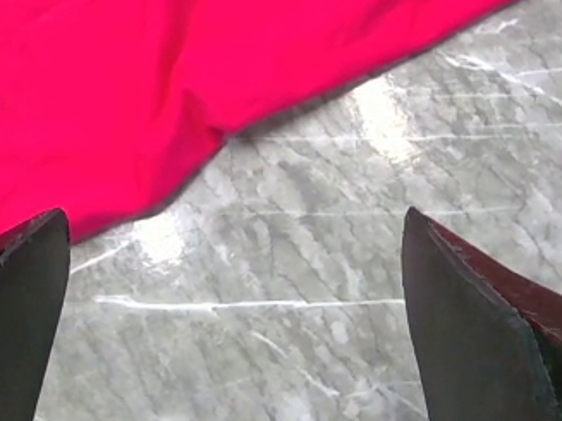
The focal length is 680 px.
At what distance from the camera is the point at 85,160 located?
1.047ft

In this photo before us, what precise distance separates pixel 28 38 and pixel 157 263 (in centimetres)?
13.4

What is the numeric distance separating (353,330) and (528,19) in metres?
0.163

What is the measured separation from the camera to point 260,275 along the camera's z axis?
313mm

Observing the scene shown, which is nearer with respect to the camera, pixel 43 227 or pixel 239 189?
pixel 43 227

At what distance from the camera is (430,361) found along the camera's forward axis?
127mm

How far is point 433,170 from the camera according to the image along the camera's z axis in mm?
307

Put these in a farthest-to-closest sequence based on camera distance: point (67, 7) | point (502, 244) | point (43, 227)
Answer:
point (67, 7) > point (502, 244) > point (43, 227)

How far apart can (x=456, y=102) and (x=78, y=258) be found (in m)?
0.193

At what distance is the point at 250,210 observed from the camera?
316mm

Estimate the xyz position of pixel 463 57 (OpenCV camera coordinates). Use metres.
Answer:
(0.084, -0.071, 0.311)

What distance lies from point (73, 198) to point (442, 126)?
0.175 m

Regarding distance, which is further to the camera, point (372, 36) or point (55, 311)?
point (372, 36)

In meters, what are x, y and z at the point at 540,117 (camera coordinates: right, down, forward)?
(0.116, -0.042, 0.304)

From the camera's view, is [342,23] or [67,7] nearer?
[342,23]

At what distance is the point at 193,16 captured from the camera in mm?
323

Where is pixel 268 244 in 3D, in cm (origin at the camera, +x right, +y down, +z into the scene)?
(-0.6, 1.5, 31.4)

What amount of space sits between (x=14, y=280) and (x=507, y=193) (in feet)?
0.779

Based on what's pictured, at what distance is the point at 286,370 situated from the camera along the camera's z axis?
0.307 metres

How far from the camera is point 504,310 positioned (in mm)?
92

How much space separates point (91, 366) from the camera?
318mm

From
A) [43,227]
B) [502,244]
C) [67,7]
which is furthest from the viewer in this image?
[67,7]

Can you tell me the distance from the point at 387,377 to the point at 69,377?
5.74 inches
